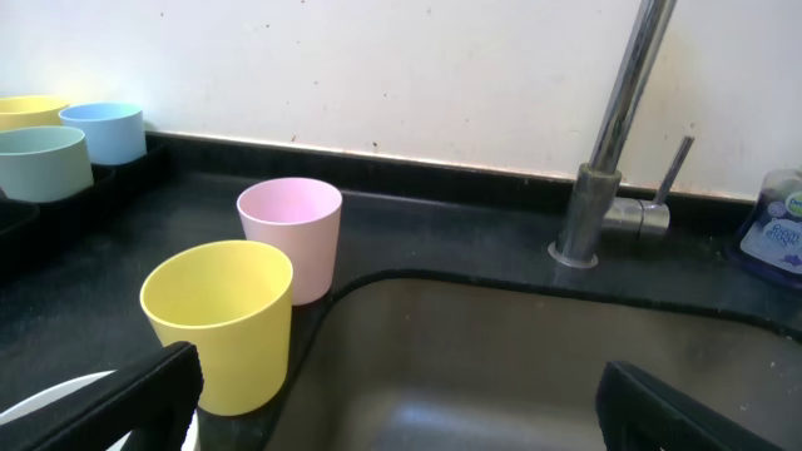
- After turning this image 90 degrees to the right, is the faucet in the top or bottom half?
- bottom
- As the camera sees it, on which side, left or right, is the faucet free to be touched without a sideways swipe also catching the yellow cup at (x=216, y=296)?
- right
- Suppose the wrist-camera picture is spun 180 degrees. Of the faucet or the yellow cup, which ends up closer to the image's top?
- the yellow cup
